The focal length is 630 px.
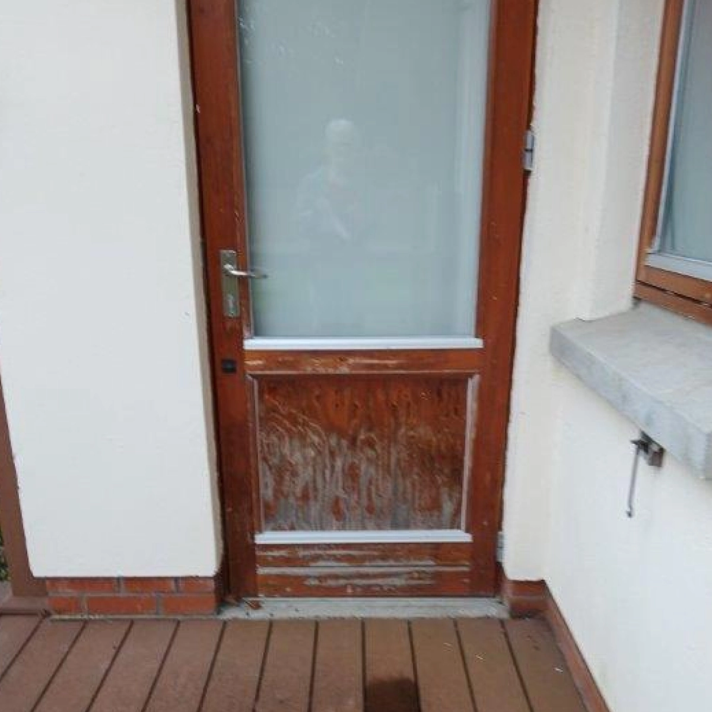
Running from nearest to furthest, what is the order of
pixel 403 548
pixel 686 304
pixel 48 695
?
pixel 686 304
pixel 48 695
pixel 403 548

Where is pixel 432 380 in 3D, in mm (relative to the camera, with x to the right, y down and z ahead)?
(245, 79, 2018)

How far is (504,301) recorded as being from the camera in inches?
76.2

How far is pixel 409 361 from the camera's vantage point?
1982 millimetres

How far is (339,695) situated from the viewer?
179 cm

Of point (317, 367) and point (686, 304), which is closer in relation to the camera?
point (686, 304)

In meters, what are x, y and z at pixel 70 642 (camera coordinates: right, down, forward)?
(-0.91, 0.92, 2.01)

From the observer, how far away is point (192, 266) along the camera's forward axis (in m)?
1.83

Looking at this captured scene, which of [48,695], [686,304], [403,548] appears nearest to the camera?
[686,304]

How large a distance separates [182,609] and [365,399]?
945 millimetres

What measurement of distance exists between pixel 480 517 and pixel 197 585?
974 mm

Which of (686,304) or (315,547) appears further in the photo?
(315,547)

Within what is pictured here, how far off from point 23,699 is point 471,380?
5.28 ft

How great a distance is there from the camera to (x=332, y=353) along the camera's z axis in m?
1.98

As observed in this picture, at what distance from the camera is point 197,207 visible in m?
1.86

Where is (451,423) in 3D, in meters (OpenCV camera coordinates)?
(0.31, 0.22, 2.06)

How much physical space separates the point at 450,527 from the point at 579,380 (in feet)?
2.37

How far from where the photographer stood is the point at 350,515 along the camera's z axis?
84.9 inches

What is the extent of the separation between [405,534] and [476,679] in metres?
0.49

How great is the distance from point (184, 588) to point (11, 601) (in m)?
0.62

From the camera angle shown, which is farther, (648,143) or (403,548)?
(403,548)

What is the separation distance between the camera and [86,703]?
5.81 ft

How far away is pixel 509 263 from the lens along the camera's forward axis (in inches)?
75.0
